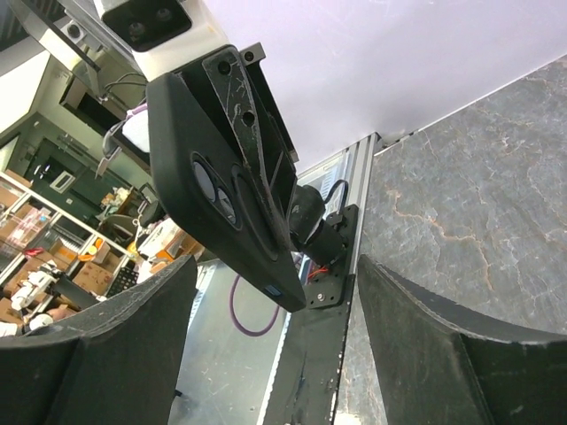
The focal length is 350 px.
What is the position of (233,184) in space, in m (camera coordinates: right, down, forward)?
(-0.023, -0.013, 0.163)

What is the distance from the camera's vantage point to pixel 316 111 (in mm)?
750

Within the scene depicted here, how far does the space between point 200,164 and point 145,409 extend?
8.0 centimetres

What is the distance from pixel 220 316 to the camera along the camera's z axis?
2.415ft

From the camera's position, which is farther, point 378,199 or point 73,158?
point 73,158

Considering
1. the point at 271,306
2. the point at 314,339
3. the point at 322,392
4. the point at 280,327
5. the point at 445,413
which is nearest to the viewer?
the point at 445,413

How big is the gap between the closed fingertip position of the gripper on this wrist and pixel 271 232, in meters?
0.05

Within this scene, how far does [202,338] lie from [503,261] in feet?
1.92

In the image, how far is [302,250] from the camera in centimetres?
53.5

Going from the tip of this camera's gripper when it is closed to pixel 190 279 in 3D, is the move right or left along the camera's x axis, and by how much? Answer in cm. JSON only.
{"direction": "left", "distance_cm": 3.4}

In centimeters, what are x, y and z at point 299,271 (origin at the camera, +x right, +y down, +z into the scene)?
(3.2, 10.3, 61.3)

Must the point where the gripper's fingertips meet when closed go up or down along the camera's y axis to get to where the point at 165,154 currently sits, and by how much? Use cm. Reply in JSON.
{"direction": "up", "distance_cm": 4.0}

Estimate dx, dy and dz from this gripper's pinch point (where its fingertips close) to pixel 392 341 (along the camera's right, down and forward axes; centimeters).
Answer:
(3.4, 1.7, -4.7)

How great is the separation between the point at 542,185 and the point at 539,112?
0.13 m

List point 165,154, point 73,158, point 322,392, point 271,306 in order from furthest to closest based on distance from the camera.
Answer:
point 73,158, point 271,306, point 322,392, point 165,154

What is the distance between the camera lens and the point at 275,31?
0.65 m

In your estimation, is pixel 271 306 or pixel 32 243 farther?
pixel 32 243

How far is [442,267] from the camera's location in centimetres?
41.3

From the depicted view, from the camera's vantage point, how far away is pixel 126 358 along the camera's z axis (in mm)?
79

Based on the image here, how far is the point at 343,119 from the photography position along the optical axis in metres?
0.75

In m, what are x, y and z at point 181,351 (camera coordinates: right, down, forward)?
(-0.035, 0.049, 0.121)

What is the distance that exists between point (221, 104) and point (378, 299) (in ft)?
0.49

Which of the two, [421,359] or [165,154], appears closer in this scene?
[421,359]

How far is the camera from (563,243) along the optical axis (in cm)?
33.1

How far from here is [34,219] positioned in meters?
3.09

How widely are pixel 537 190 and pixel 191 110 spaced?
1.325ft

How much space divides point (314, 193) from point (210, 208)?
402 millimetres
